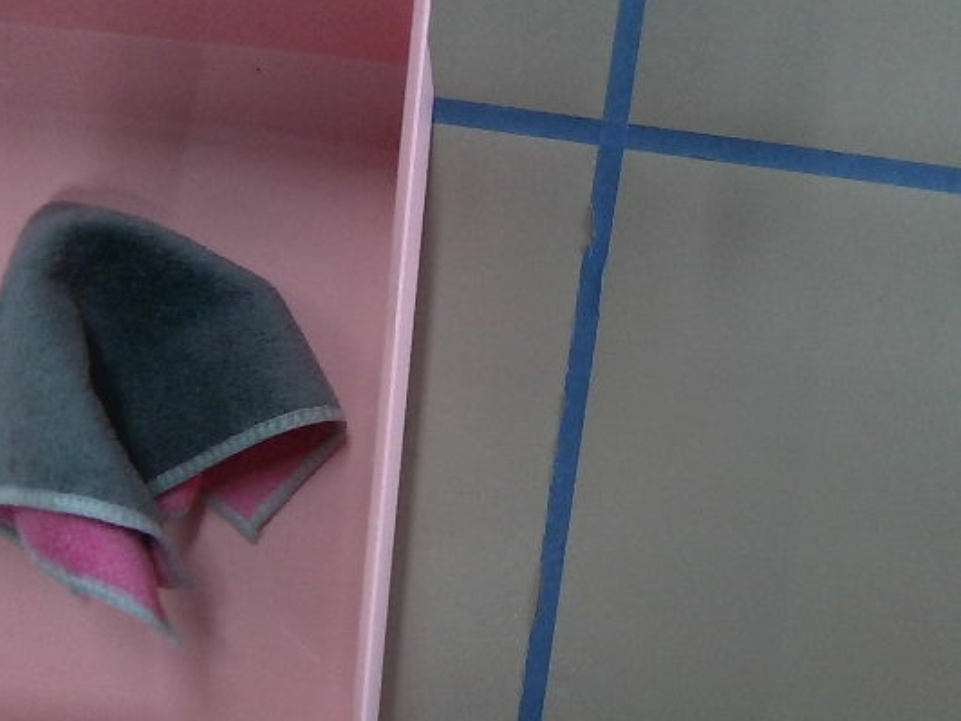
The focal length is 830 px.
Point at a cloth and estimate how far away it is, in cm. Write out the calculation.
Position in the image: (130, 398)
Edge pixels: (54, 575), (223, 258)
Span in the image = √((223 − 54)² + (575 − 258)²) = 359 px
Actual span ≈ 12.9 cm
Distance = focal length × actual span / span in the image = 830 × 12.9 / 359 = 29.8 cm
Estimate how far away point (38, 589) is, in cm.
34.9
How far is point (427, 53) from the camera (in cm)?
24.8
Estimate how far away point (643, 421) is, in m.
0.35
